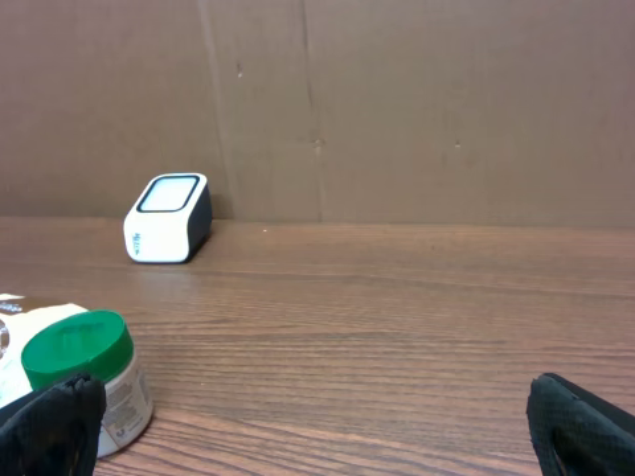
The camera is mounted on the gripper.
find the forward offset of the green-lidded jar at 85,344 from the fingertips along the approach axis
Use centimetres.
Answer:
15.7
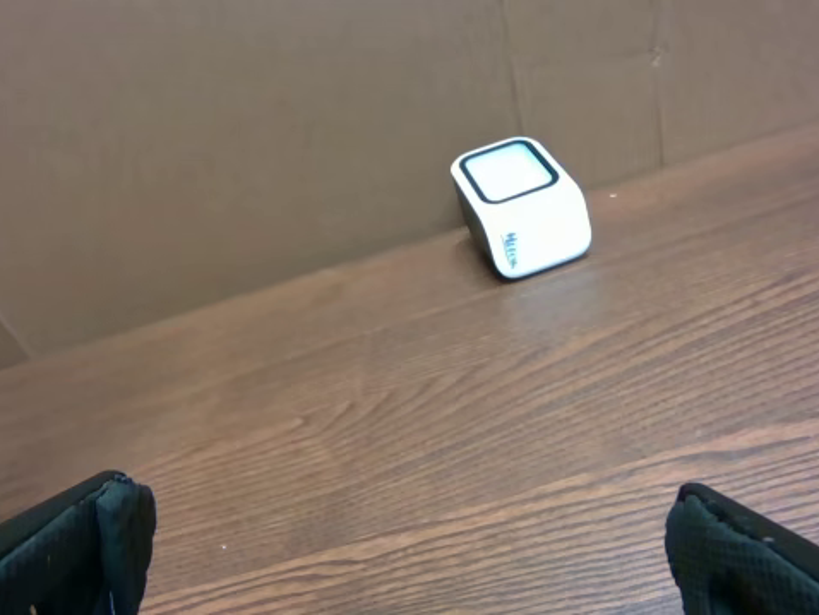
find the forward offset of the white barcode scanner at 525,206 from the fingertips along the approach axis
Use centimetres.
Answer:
38.8
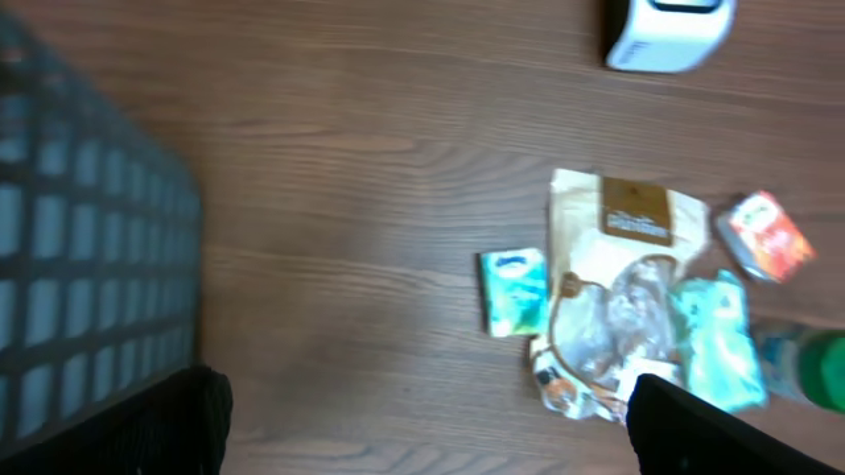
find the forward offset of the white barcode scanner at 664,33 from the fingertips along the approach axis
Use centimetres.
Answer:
34.7
